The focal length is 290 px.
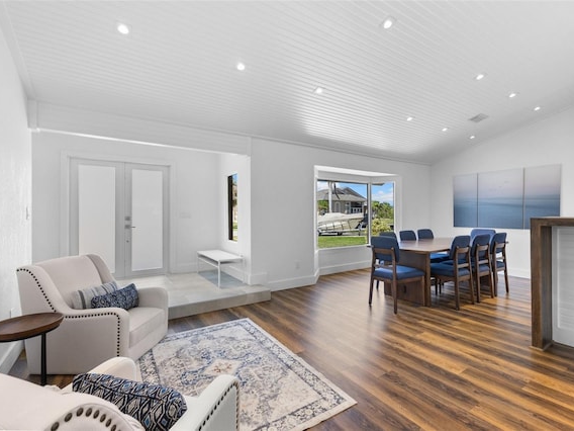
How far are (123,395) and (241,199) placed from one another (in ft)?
13.7

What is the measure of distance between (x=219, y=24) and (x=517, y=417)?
3.77m

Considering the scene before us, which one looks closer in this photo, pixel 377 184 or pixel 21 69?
pixel 21 69

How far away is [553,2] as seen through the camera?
9.40 ft

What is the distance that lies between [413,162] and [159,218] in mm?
6048

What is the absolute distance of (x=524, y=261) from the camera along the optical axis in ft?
18.5

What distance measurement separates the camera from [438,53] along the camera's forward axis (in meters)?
3.38

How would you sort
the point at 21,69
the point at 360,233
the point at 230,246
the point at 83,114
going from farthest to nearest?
the point at 360,233 > the point at 230,246 > the point at 83,114 > the point at 21,69

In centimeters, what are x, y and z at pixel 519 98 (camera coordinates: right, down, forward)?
(390, -195, 472)

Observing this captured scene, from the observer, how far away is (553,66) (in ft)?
13.0

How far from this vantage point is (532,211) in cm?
562

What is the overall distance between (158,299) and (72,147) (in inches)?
141

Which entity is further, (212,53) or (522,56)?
(522,56)

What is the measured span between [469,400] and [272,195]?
3.73 m

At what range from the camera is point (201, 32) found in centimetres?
269

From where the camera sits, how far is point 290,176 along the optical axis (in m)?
5.19

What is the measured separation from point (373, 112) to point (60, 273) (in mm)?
4483

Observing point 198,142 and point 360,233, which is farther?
point 360,233

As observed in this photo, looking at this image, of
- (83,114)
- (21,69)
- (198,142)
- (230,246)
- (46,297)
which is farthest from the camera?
(230,246)

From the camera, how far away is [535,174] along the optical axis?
18.4 feet

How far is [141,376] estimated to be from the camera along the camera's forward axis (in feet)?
7.72

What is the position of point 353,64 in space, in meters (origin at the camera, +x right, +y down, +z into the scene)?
(0.78, -1.78, 3.37)

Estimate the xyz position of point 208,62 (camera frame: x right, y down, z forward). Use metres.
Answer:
(-0.82, -1.62, 3.06)
